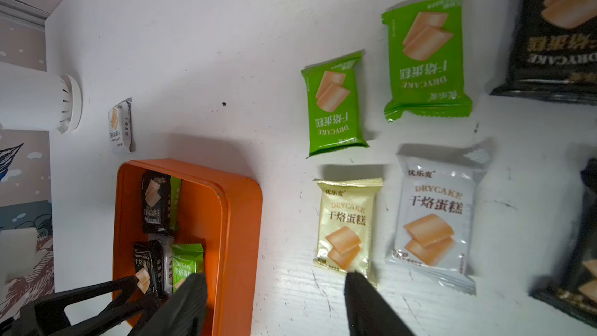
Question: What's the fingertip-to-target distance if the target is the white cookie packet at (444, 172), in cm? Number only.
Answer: 13.7

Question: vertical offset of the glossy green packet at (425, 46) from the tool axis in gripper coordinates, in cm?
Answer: up: 7.6

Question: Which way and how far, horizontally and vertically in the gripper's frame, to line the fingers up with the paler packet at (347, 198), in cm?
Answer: right: 6.0; down: 3.0

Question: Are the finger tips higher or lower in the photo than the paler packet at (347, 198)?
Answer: lower

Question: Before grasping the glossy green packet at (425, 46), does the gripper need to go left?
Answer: no

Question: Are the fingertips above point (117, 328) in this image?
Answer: yes

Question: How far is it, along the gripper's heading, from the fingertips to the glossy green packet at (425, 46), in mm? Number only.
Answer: 116

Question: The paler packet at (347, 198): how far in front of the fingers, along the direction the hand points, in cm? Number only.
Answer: 9.3

